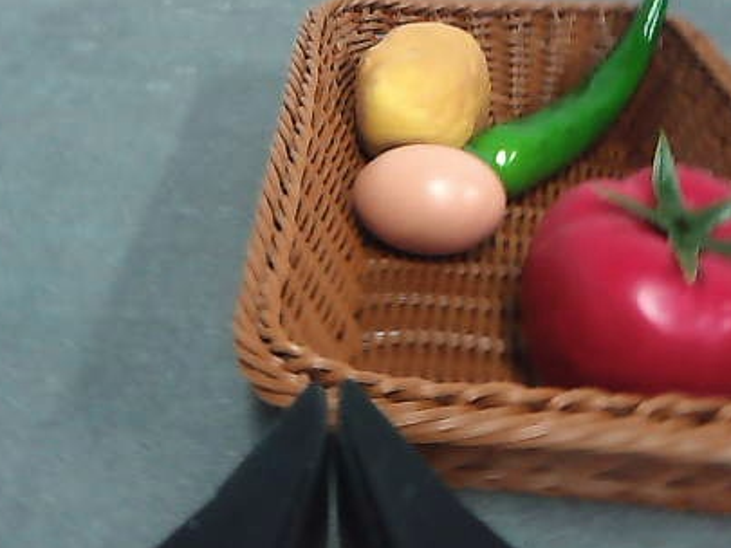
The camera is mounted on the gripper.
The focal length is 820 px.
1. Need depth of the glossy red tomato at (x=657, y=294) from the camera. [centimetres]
22.2
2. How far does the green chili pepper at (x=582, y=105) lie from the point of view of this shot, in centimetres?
38.1
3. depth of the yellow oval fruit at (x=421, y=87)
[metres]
0.348
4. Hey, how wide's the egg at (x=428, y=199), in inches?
2.3
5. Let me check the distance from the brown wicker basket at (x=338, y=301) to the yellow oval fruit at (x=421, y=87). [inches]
4.4
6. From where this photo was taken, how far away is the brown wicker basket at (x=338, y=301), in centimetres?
28.6
